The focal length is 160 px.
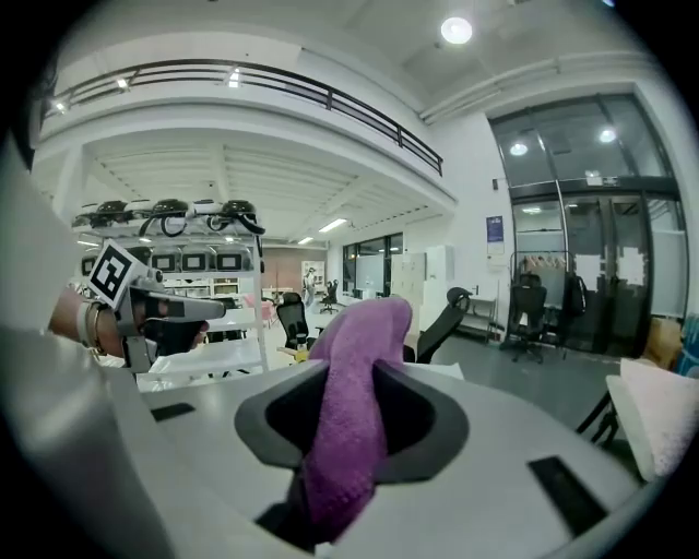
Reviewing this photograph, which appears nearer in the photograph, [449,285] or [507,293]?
[507,293]

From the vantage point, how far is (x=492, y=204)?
2.259 m

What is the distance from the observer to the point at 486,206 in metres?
2.348

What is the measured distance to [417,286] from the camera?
10.633 feet

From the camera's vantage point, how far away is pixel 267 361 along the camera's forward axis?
4.233ft

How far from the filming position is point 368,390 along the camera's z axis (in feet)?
0.273

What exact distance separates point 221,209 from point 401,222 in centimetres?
382.0

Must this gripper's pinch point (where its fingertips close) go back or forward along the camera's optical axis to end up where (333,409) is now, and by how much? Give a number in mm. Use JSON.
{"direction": "back", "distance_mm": 30}

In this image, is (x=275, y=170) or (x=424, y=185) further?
(x=424, y=185)

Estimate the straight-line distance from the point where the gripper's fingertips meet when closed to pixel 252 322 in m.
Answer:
1.443

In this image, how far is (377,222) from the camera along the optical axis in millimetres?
4656

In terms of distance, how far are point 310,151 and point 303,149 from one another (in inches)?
3.14

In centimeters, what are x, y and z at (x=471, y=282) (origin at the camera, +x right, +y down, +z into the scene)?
(214.1, 2.6, 265.3)

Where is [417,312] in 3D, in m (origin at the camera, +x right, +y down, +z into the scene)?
(1.298, 0.655, 3.217)

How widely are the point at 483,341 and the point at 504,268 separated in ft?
4.204

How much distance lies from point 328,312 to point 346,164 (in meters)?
4.576

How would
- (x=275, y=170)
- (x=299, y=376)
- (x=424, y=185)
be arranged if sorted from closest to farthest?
(x=299, y=376)
(x=275, y=170)
(x=424, y=185)

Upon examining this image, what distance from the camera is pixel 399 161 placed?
1866mm

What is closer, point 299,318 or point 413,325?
point 299,318

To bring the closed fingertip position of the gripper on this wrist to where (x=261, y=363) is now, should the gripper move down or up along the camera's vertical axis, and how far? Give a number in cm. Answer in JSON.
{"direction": "down", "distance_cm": 68.1}

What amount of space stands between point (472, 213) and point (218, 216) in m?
3.682

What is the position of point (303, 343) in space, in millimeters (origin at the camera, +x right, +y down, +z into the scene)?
(-167, 205, 508)

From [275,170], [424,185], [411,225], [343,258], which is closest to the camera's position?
[275,170]

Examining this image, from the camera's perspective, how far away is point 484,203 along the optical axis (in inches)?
93.36

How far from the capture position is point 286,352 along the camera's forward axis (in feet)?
2.237

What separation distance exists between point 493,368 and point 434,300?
5.029 ft

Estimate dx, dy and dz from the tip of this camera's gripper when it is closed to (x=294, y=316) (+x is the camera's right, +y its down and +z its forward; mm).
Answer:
(-829, 441, 2097)
